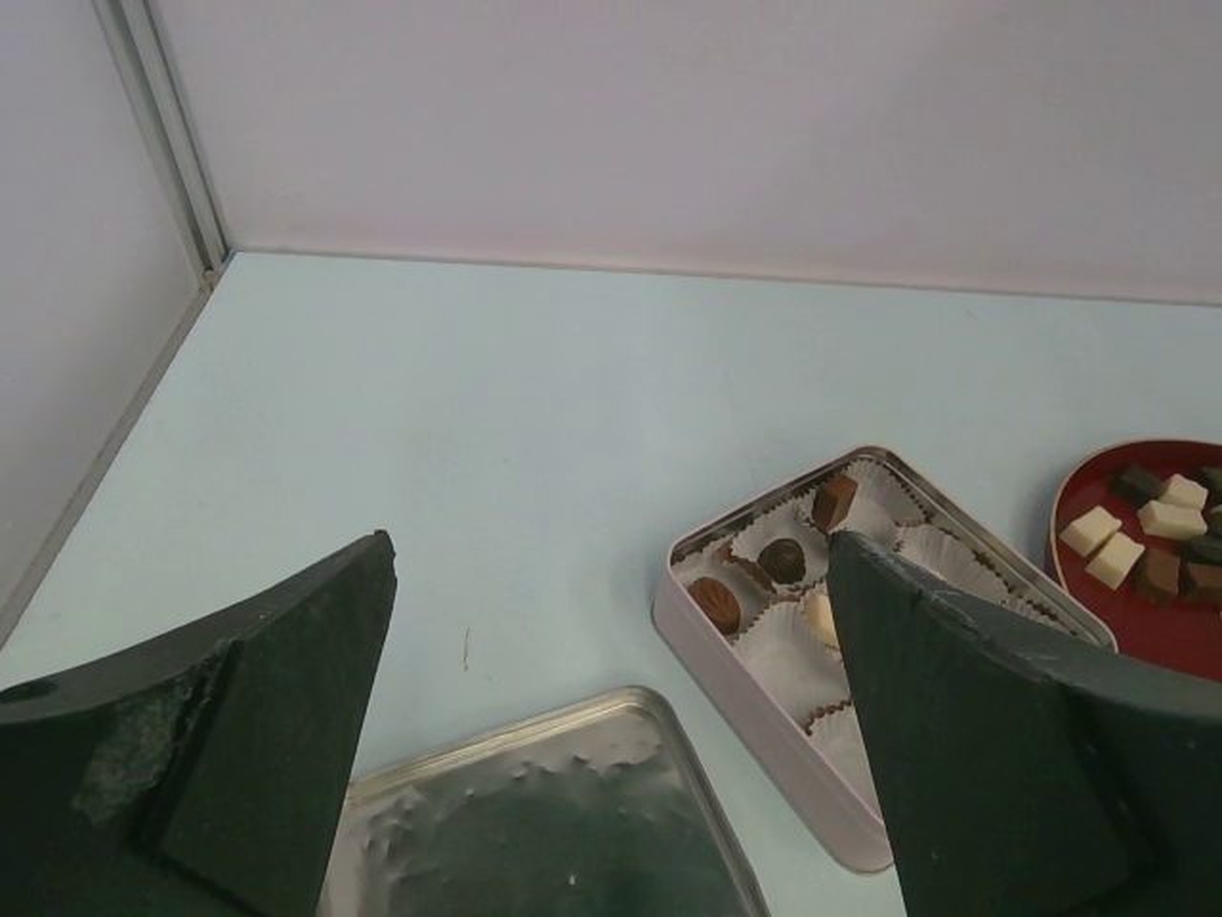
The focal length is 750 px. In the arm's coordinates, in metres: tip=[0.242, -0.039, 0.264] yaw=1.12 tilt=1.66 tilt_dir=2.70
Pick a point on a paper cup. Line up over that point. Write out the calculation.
Paper cup: pixel (778, 650)
Where the gripper would land: (572, 904)
Offset right in the image: about 0.108 m
Offset up in the image: about 0.125 m
Image right, in the arm's axes = (cos(yaw), sin(yaw)) = (cos(1.12), sin(1.12)) = (0.436, 0.900)
Image up, in the arm's axes = (-sin(yaw), cos(yaw)) = (-0.900, 0.436)
Move = offset right * image right + offset up * image up = 0.108 * (0.436, 0.900) + 0.125 * (-0.900, 0.436) = (-0.065, 0.152) m
Target = tip + move = (0.242, -0.039) + (-0.065, 0.152) = (0.177, 0.113) m
Distance to move = sqrt((-0.065)^2 + 0.152^2) = 0.165 m
Lined up before moving (within 0.02 m)? 0.165 >= 0.02, so no
